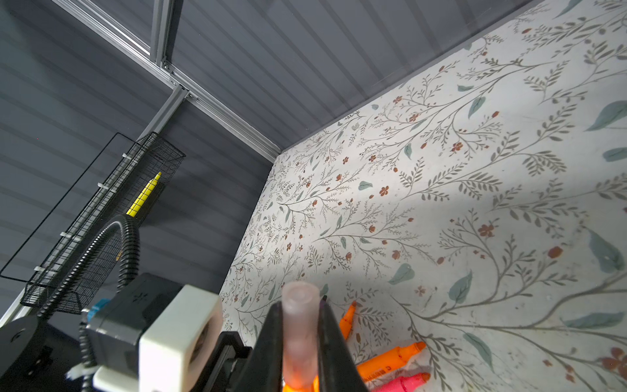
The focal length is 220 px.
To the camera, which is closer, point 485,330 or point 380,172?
point 485,330

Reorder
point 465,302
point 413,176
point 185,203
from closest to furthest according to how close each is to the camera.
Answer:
point 465,302 < point 413,176 < point 185,203

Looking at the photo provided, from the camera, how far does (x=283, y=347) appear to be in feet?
0.242

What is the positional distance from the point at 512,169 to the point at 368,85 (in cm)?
37.4

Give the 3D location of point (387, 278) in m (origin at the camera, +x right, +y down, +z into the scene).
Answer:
(0.106, 0.102, 0.273)

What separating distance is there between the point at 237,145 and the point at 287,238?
1.491 feet

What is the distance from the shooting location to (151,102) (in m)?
0.666

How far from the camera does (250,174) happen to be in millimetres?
823

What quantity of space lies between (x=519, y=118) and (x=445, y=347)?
24.0cm

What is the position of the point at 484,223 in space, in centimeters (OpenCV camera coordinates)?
(18.5, 3.1, 22.1)

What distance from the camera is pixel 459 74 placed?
0.337m

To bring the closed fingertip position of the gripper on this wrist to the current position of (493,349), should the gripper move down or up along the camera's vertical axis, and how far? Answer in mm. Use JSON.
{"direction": "down", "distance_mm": 69}

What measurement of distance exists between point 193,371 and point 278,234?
444mm

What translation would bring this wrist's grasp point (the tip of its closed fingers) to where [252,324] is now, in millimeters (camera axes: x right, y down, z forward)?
(-99, 202, 350)

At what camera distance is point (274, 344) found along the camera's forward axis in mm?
65

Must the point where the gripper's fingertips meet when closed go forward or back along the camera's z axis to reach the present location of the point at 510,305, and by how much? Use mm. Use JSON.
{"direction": "forward", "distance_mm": 86}

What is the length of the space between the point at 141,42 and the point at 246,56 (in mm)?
341

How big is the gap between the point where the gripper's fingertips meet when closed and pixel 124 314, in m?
0.075

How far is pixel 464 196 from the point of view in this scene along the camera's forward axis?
24.9cm

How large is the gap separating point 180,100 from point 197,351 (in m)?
0.767

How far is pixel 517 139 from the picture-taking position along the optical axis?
0.235 metres

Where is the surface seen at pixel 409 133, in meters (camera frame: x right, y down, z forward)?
(0.177, -0.088, 0.360)

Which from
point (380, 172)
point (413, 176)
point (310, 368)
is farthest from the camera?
point (380, 172)

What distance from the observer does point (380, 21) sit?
1.342 feet

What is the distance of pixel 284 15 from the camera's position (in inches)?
17.96

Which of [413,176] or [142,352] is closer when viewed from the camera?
[142,352]

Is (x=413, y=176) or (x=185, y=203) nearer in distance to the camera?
(x=413, y=176)
